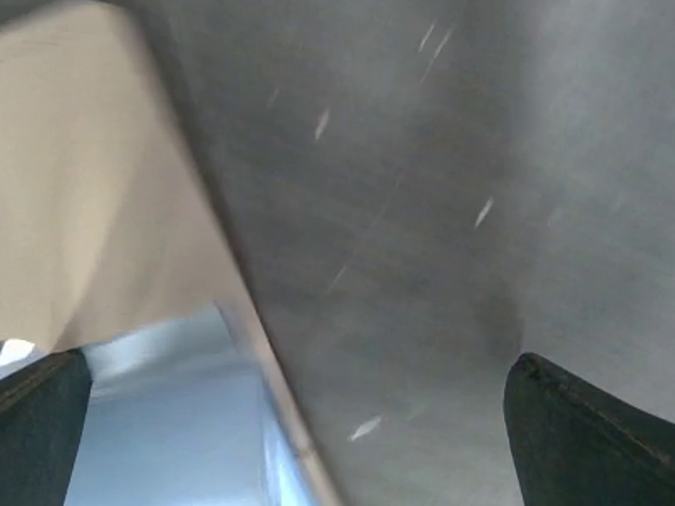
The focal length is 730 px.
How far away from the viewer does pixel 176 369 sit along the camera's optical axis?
14.8 centimetres

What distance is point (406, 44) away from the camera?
0.12 meters

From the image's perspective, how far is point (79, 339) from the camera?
141mm

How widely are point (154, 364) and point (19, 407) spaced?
1.50 inches

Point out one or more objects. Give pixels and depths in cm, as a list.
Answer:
- pale blue card (164, 449): 15.1 cm

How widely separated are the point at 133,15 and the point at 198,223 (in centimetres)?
3.7

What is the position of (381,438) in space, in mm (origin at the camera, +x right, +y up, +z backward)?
(10, -42, -164)

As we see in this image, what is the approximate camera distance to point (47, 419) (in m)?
0.12

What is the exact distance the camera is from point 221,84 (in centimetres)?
12.2

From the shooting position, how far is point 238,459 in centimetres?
14.9

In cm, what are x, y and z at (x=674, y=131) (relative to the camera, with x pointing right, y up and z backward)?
(5.9, 2.1, -13.0)

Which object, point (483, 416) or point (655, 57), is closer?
point (655, 57)

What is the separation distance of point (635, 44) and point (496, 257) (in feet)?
0.14

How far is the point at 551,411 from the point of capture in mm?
122

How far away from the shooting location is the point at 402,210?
13.5 centimetres

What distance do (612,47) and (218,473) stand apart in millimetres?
110

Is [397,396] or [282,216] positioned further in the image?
[397,396]
